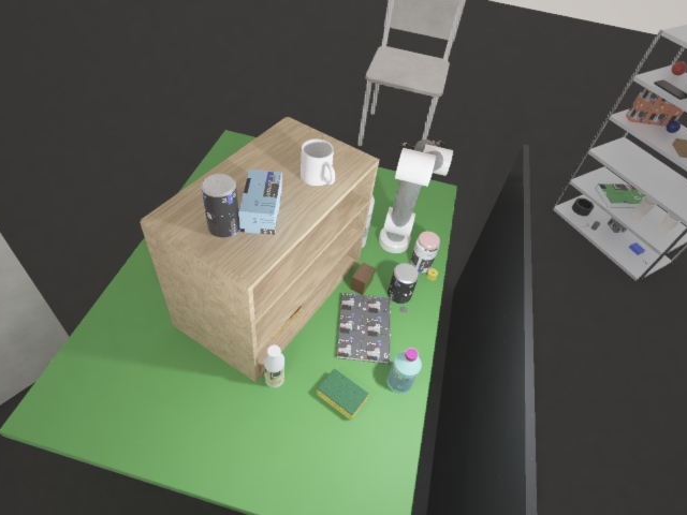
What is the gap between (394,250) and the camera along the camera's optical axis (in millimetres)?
1518

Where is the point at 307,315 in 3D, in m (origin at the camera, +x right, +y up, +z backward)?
(-0.103, -0.166, -1.325)

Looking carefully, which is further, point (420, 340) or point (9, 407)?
point (9, 407)

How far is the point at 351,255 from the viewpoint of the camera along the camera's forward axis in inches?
58.18

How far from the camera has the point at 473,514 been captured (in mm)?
1120

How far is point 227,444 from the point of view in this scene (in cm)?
108.7

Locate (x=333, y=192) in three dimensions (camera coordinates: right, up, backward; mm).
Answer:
(-24, 152, -1089)

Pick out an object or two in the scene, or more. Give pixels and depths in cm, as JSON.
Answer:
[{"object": "sponge", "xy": [342, 394], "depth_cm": 115.9}, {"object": "box", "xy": [260, 202], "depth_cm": 95.6}, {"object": "bottle", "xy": [274, 367], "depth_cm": 111.0}, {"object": "jar", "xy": [425, 251], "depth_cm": 140.9}]

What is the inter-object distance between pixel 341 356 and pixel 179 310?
43.7 cm

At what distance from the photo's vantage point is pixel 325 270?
1.271m

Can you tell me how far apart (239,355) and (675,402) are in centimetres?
190.4

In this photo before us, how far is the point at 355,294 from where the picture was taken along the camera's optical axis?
1.391 metres

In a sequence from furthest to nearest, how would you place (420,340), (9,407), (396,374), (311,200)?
(9,407) > (420,340) > (396,374) > (311,200)

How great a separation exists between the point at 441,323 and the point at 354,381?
99.1cm

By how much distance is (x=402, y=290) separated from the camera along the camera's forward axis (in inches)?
53.01

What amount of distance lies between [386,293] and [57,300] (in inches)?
58.14

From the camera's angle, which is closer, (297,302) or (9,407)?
(297,302)

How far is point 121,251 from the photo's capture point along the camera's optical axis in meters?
2.198
